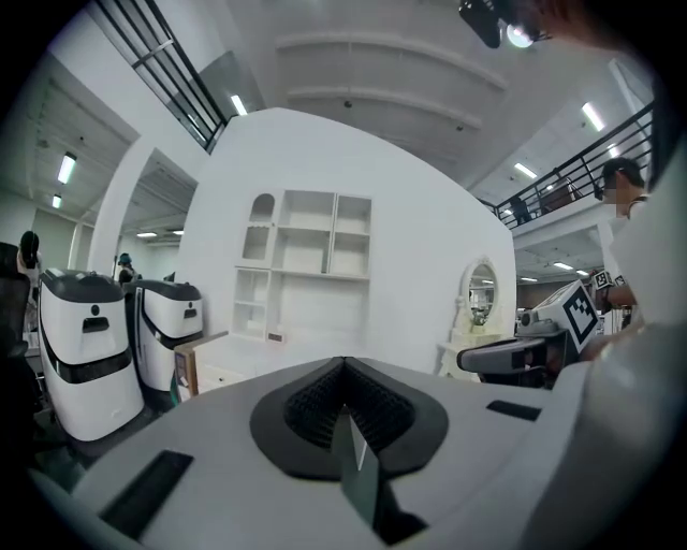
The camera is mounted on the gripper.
the spot at pixel (375, 175) camera depth	4.9 feet
the spot at pixel (436, 277) ↔ the spot at pixel (320, 286) distance	3.5 feet
distance to the spot at pixel (237, 139) minus distance to the spot at pixel (464, 327)	0.9 feet
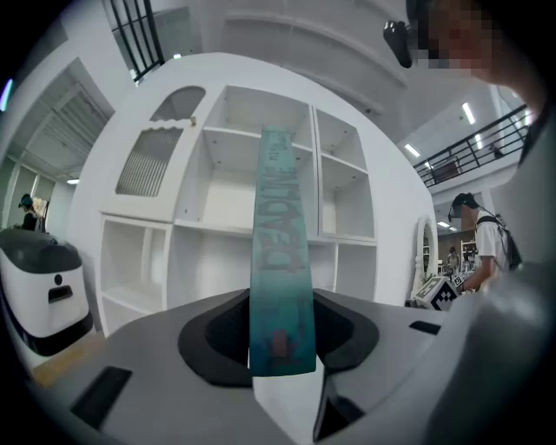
the spot at pixel (355, 134) camera depth	1.9 feet
the spot at pixel (355, 134) ↔ the spot at pixel (400, 229) distance	2.8 feet
distance to the spot at pixel (320, 275) minus distance to the spot at pixel (218, 129)	1.0 feet
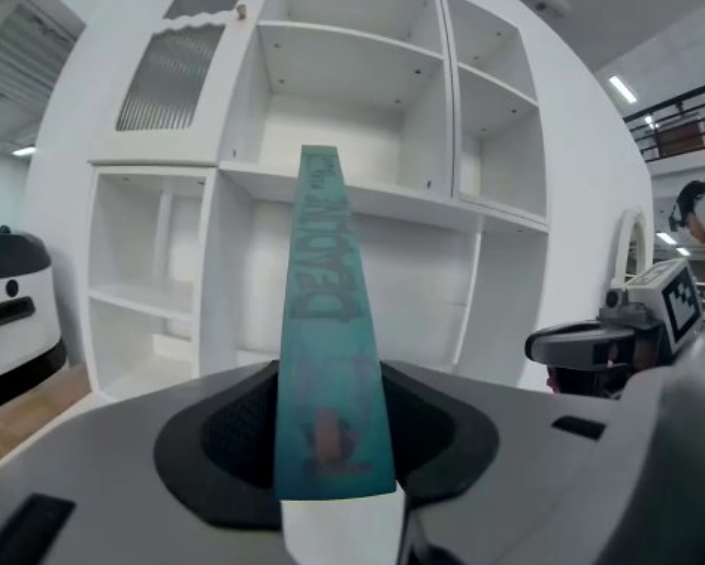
the spot at pixel (142, 374) camera depth	1.4 feet
the spot at pixel (348, 332) ↔ the spot at pixel (404, 310) distance	2.0 feet
distance to the spot at pixel (244, 115) minus distance to the spot at pixel (335, 455)	0.8 feet
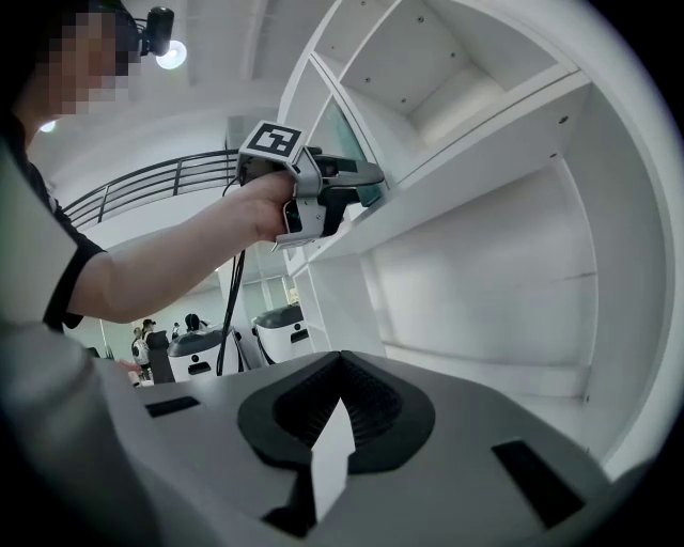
the spot at pixel (482, 222) camera depth	1.0 feet
the spot at pixel (333, 140) ↔ the spot at pixel (482, 222) distance	1.6 feet
distance to the spot at pixel (477, 303) minus distance to the spot at pixel (293, 152)	0.7 feet
